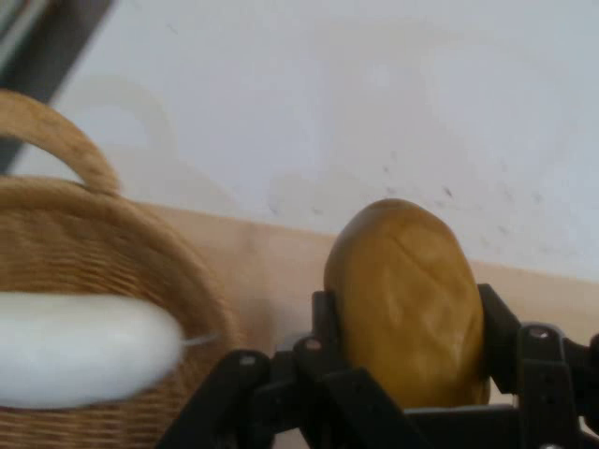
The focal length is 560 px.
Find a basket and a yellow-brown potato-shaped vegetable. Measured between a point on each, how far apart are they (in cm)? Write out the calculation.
Basket: pixel (73, 238), depth ≈ 32.5 cm
Yellow-brown potato-shaped vegetable: pixel (398, 275), depth ≈ 16.2 cm
Offset across the image ≈ 15.7 cm
Depth offset = 32.5 - 16.2 = 16.3 cm
Total distance = √(offset across the image² + depth offset²) = √(15.7² + 16.3²) = 22.6 cm
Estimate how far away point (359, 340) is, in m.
0.158
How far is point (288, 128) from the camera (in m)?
0.407
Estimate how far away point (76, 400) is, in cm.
29.2
